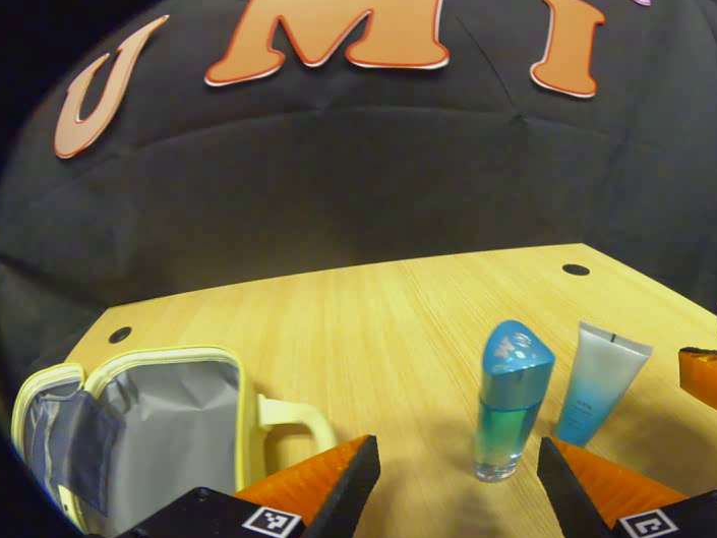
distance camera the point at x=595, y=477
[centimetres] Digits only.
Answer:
6.8
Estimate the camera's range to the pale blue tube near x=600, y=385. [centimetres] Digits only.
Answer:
14.1
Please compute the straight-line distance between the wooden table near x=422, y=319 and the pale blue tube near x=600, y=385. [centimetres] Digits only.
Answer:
26.9
